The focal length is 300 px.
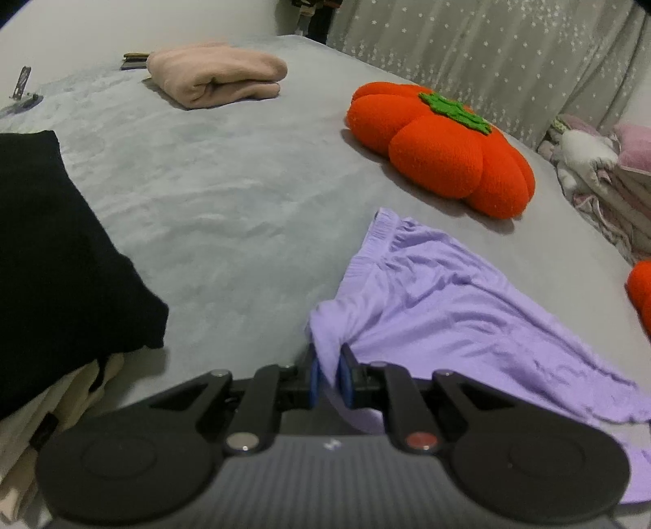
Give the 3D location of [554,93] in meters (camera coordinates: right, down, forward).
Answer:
(1.638, -1.368, 1.463)

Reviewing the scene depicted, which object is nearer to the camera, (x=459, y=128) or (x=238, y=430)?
(x=238, y=430)

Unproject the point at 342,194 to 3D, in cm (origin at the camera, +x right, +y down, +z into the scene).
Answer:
(1.2, -10.1, 35.5)

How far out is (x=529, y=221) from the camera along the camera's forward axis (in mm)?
508

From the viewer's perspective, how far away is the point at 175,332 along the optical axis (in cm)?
19.3

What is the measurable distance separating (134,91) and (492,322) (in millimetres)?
735

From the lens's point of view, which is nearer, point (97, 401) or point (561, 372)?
point (97, 401)

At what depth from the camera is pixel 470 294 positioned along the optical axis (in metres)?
0.29

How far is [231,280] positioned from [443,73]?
2.34 m

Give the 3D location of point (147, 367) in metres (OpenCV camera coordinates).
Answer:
(-0.124, 0.059, 0.171)

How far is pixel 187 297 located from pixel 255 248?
7.7 centimetres

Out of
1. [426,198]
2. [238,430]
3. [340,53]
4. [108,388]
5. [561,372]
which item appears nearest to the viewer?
[238,430]

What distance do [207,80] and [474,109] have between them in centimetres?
213.8

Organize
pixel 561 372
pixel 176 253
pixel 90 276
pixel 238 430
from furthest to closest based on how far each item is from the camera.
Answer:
pixel 561 372 > pixel 176 253 > pixel 90 276 > pixel 238 430

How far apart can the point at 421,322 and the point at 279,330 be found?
11.4 centimetres

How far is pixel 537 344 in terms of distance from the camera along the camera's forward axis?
0.935 feet

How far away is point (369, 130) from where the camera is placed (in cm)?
42.1

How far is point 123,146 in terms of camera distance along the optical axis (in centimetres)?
31.2

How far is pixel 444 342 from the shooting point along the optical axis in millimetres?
241

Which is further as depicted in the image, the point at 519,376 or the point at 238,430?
the point at 519,376

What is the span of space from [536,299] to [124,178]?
1.767 feet

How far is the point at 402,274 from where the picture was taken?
27.1 centimetres

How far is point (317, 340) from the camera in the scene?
0.535 ft
